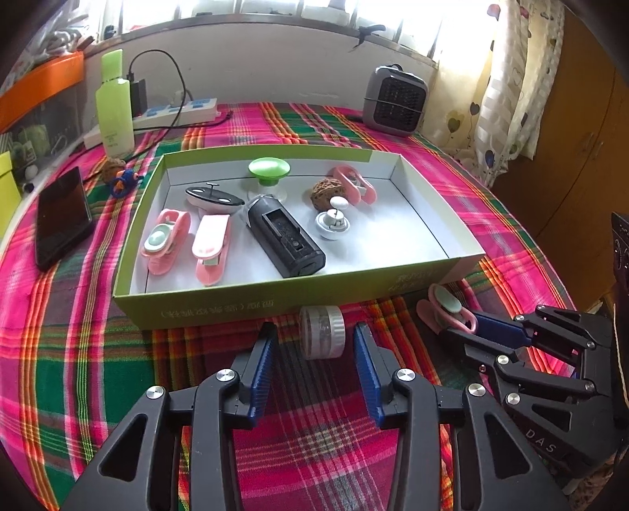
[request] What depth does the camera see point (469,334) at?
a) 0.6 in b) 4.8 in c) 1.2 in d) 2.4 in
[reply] b) 4.8 in
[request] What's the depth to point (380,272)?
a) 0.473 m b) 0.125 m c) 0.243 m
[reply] b) 0.125 m
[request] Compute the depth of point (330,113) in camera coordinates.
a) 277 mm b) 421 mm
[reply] b) 421 mm
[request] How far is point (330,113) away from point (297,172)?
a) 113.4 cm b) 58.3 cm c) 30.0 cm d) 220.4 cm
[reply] c) 30.0 cm
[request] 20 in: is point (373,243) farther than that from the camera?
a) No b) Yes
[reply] a) No
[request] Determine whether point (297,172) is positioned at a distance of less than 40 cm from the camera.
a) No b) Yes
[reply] b) Yes
